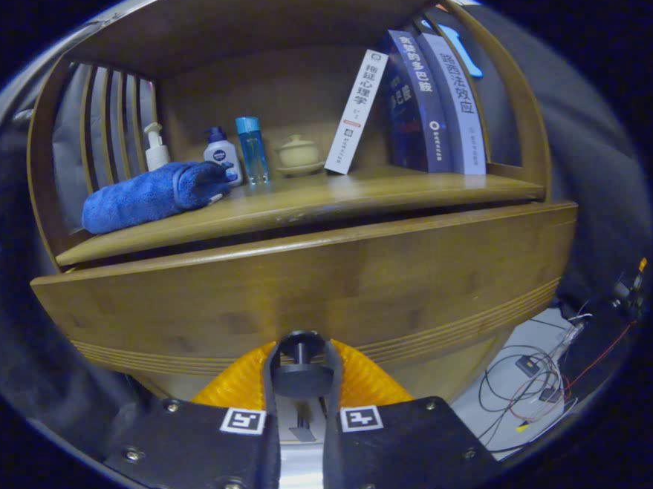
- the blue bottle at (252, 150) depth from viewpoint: 15.0 in
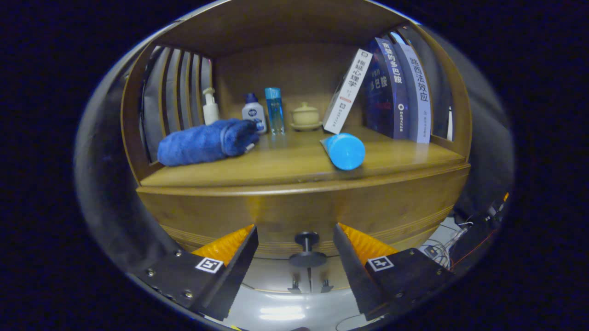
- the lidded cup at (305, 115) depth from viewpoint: 13.3 in
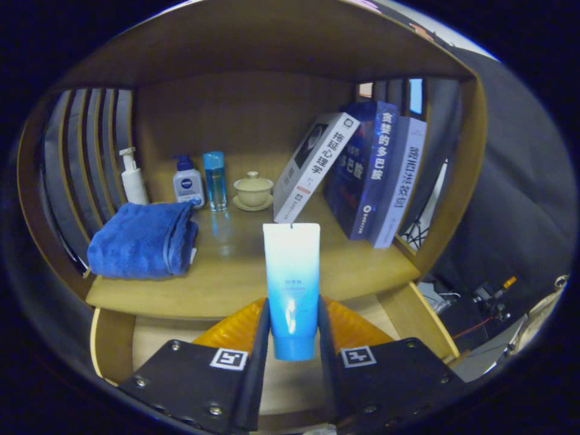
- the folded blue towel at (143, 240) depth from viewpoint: 8.5 in
